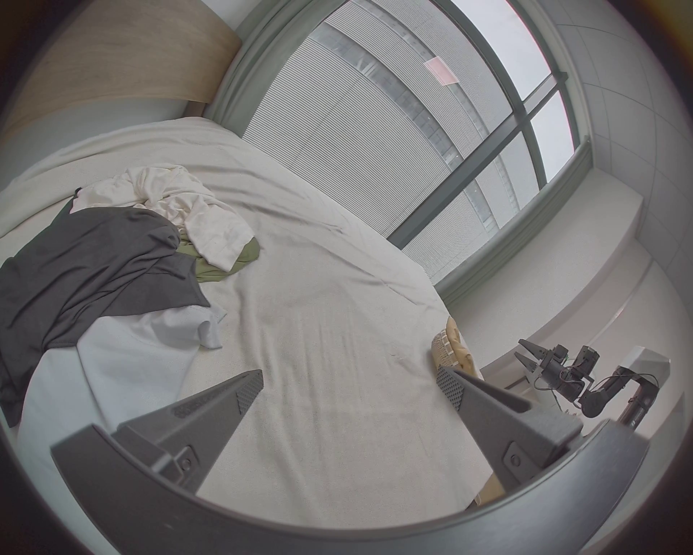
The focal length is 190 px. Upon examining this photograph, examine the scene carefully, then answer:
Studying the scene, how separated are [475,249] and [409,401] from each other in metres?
1.772

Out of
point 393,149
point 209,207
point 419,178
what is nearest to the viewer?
point 209,207

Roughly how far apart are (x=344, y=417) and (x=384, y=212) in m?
1.374

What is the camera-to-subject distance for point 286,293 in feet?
1.179

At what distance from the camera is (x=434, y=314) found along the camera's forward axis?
92.4 cm

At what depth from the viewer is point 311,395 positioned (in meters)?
0.254

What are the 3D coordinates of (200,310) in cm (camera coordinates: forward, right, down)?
(19.4, -18.2, 4.0)

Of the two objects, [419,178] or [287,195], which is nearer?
[287,195]

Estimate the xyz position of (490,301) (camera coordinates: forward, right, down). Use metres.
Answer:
(1.635, 1.491, 0.243)

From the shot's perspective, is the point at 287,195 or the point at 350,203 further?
the point at 350,203

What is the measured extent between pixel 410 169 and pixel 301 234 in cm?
109.4

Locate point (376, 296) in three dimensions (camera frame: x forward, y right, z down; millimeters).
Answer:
(609, 100, 61)

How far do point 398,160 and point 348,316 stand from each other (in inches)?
46.85

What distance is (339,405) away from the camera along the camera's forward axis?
0.270 metres

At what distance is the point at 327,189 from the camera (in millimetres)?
1189

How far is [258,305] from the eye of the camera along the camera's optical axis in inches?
11.73

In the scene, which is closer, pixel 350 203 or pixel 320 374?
pixel 320 374

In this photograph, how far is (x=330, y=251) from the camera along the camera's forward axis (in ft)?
1.936

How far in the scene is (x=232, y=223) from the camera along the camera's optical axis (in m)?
0.338

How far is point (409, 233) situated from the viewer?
141.2 centimetres

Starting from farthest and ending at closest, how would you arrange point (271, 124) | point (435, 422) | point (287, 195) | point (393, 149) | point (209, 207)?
point (393, 149)
point (271, 124)
point (287, 195)
point (435, 422)
point (209, 207)

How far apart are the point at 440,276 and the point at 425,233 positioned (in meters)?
0.566

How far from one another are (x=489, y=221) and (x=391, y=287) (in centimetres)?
145.0
